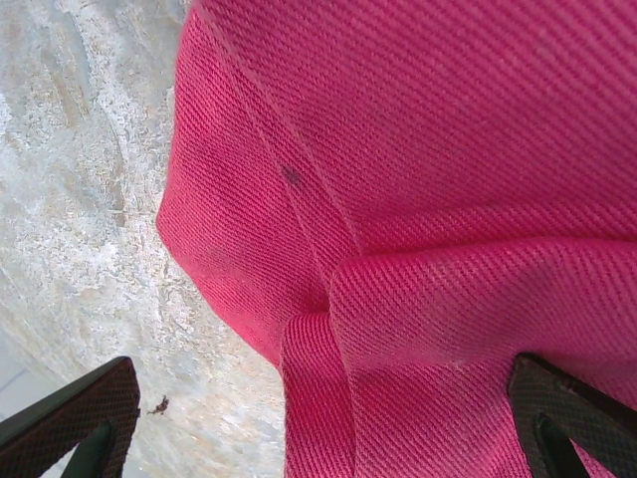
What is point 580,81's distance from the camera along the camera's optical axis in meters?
0.066

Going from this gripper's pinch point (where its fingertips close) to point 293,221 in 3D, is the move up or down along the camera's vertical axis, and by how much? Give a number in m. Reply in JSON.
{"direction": "up", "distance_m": 0.038}

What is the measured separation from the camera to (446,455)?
0.095 meters

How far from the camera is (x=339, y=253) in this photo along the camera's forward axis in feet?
0.313

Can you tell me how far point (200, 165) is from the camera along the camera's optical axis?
0.097 m

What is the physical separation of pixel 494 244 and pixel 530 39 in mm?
38

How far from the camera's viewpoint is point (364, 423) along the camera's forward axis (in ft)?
0.307

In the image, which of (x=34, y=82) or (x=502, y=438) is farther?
(x=34, y=82)

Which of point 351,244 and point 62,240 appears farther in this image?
point 62,240

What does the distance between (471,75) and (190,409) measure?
22.7 cm

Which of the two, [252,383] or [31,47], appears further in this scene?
[252,383]

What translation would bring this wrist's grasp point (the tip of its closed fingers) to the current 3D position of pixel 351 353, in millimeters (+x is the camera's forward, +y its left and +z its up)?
(-5, -6, 7)

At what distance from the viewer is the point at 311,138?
3.30 inches

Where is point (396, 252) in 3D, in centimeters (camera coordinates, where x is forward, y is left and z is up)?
(8.9, -1.8, -0.2)

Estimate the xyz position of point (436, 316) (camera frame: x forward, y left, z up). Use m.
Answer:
(0.083, -0.025, -0.016)

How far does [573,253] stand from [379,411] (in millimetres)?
55

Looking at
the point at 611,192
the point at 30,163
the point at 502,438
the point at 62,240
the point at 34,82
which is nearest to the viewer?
the point at 611,192

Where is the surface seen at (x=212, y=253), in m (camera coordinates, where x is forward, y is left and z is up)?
(0.110, 0.029, -0.003)

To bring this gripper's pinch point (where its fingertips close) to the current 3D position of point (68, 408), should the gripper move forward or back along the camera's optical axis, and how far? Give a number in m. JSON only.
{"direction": "back", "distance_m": 0.025}

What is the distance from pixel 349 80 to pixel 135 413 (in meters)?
0.092

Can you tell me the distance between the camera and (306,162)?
8.9 centimetres

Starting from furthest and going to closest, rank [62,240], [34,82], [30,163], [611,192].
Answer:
1. [62,240]
2. [30,163]
3. [34,82]
4. [611,192]

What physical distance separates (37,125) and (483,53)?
0.465 ft

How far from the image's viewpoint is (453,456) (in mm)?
95

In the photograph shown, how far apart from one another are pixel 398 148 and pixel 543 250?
35 millimetres

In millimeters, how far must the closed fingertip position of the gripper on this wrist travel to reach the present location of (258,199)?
47

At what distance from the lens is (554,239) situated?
0.078 meters
